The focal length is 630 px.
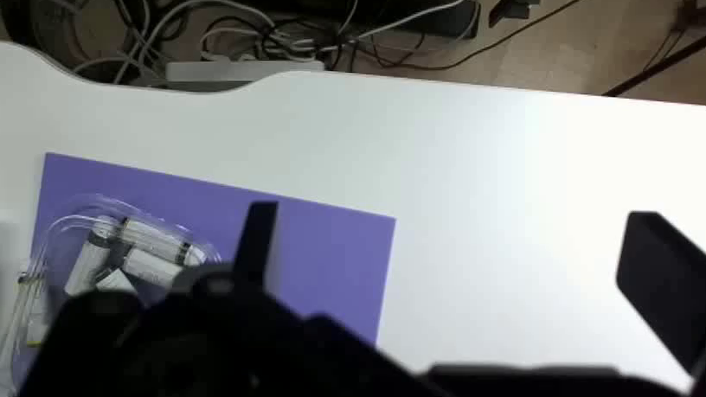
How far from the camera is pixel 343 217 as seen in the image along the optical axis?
56.9cm

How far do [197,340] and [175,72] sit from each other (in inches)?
45.49

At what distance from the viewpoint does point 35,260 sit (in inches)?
22.24

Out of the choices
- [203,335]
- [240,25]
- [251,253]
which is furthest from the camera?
[240,25]

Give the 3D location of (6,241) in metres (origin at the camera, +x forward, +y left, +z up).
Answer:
(0.585, 0.322, -0.040)

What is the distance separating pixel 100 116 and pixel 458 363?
0.389 m

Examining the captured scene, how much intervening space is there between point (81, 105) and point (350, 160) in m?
0.251

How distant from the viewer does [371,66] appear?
144.7cm

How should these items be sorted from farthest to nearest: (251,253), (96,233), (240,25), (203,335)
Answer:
(240,25) > (96,233) > (251,253) > (203,335)

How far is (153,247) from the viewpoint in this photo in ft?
1.823

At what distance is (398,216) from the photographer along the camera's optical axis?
567mm

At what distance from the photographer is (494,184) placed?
1.838 feet

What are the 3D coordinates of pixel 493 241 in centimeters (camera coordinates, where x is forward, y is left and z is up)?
(56.5, -12.3, -3.7)

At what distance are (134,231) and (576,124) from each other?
397mm

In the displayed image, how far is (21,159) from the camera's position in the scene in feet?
1.893

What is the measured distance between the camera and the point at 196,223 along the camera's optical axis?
1.883 feet

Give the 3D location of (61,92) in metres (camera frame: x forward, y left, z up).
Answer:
(0.569, 0.267, 0.098)

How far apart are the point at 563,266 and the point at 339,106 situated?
0.790 feet

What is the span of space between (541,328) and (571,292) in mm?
41

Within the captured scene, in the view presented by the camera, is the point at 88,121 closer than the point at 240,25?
Yes

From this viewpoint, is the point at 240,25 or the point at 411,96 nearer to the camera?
the point at 411,96

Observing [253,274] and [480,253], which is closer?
[253,274]

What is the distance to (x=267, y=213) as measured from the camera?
150 mm
